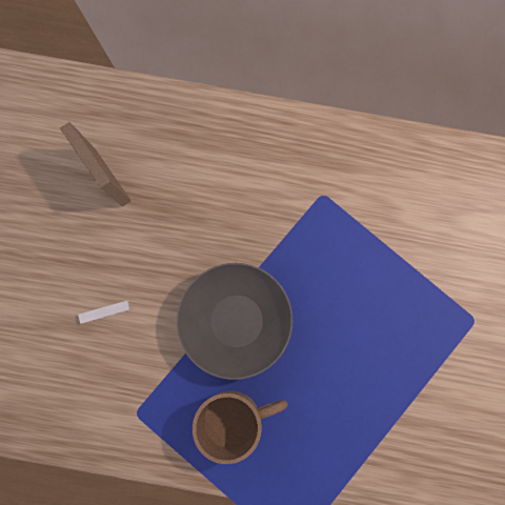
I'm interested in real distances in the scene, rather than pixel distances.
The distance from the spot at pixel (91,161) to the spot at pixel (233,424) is 0.349m.
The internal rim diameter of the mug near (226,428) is 0.068m.
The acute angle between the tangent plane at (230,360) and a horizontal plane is 45 degrees.
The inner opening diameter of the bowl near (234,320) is 0.131m.
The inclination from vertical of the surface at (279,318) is 41 degrees.
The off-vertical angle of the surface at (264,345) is 46 degrees.
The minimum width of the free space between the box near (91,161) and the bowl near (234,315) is 0.134m.
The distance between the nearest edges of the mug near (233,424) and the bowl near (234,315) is 0.015m.
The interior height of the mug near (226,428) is 0.064m.
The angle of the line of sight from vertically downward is 8 degrees.
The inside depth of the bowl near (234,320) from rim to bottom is 0.041m.
